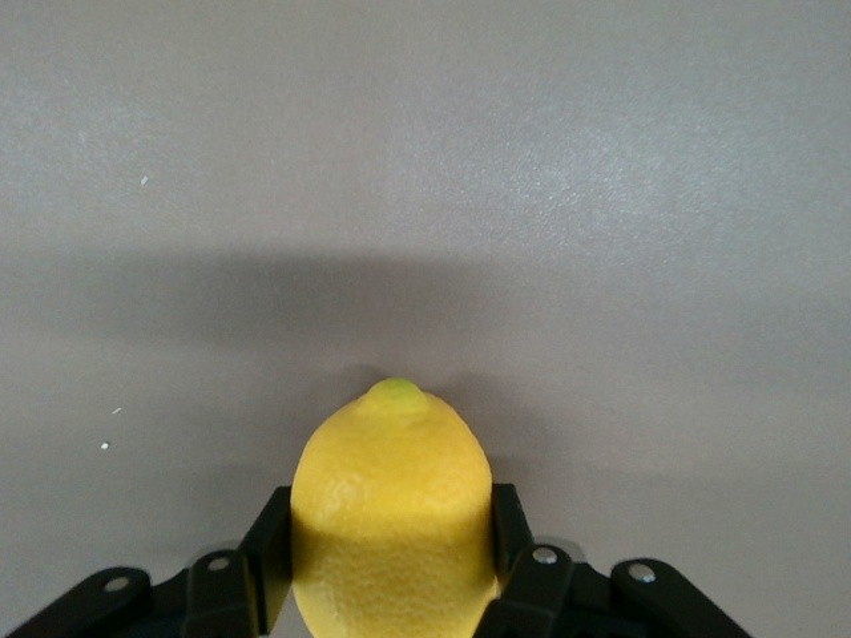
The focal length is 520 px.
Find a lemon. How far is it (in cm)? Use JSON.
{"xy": [391, 481], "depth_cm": 13.4}
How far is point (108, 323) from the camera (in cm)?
18.4
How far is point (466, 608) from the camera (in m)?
0.134
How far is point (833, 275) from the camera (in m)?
0.167
